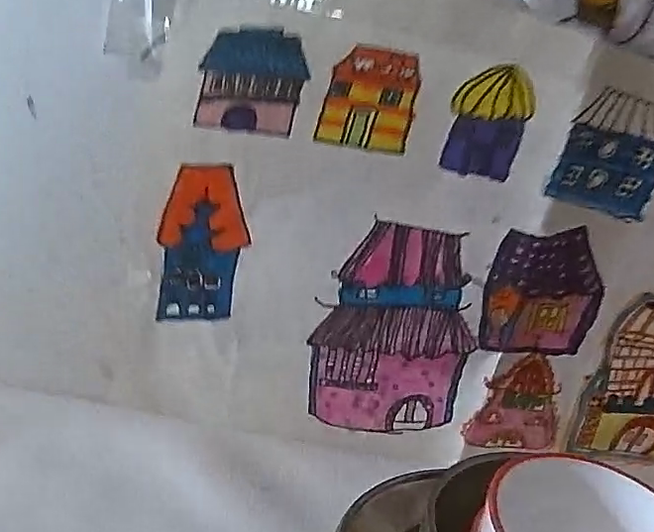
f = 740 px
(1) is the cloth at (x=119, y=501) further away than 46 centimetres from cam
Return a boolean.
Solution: false
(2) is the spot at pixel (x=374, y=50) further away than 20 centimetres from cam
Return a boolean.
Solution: true
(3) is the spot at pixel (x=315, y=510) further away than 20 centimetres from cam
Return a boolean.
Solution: true
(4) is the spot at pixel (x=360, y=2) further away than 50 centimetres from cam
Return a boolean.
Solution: false
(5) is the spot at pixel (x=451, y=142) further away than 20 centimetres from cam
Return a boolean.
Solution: true
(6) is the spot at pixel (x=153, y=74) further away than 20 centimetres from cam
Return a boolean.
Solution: true
